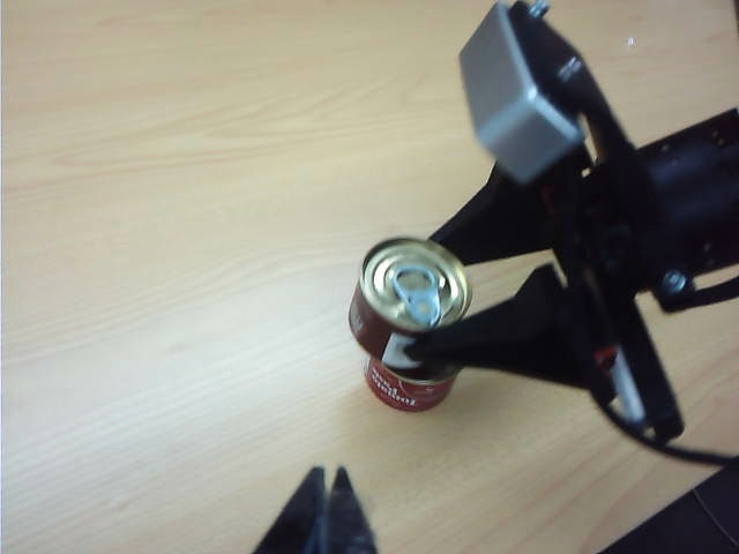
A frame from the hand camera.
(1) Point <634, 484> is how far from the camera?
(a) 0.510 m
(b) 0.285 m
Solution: b
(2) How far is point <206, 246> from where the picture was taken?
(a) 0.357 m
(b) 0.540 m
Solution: a
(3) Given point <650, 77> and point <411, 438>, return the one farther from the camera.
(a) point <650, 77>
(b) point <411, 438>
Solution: a
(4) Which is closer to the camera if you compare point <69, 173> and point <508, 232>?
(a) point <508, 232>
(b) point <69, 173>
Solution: a
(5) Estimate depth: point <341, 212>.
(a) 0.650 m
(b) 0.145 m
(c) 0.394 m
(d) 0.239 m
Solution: c
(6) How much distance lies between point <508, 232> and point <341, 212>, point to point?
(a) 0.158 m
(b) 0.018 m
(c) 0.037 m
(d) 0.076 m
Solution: a
